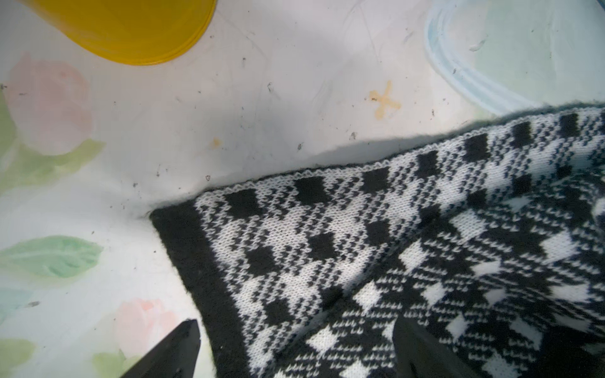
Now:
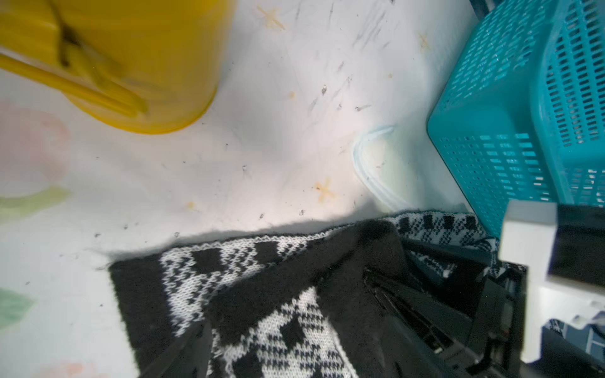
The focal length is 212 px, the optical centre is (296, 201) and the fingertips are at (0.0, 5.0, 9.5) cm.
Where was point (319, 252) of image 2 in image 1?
[381, 186]
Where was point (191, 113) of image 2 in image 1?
[195, 26]
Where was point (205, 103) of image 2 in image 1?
[208, 7]
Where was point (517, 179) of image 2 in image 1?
out of view
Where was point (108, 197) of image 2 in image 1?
[135, 144]
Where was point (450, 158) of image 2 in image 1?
out of view
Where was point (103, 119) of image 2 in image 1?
[109, 57]
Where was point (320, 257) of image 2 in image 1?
[381, 192]
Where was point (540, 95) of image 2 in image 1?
out of view
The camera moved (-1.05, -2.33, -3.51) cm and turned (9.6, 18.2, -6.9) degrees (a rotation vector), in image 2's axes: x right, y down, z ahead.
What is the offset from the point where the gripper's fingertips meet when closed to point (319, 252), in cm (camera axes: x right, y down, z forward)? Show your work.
Same point in image 1: (381, 186)
Lens distortion: small, but non-square pixels can throw off triangulation
Depth by eye ≈ 18.8 cm
Right of the camera ≈ 2.1 cm
Down from the camera ≈ 4.3 cm
From the fingertips = (right, down, depth) − fingertips = (2.1, 4.3, 18.8) − (0.0, 5.0, 9.5) = (2.1, -0.7, 9.3) cm
If I closed now, would that point be between the fingertips? no
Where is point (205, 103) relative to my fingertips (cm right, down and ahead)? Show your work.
Same point in image 1: (208, 7)
Lens distortion: small
Corrected for the turn = (208, 7) rotated by (-9.6, -18.2, 6.9) degrees = (160, 25)
Shift in y = 25 − 103 = -78 px
Pixels from centre = 25 − 201 = -176 px
Depth = (focal length × move down − pixels from centre × move ahead) / shift = (212 × (-2.33) − (-176) × (-3.51)) / (-78) = (-493.96 − 617.76) / (-78) = -1111.72 / (-78) = 14.3 cm
Right of the camera ≈ -6.1 cm
Down from the camera ≈ -6.2 cm
From the fingertips = (right, down, depth) − fingertips = (-6.1, -6.2, 14.3) − (0.0, 5.0, 9.5) = (-6.1, -11.2, 4.8) cm
If I closed now, would that point be between the fingertips? no
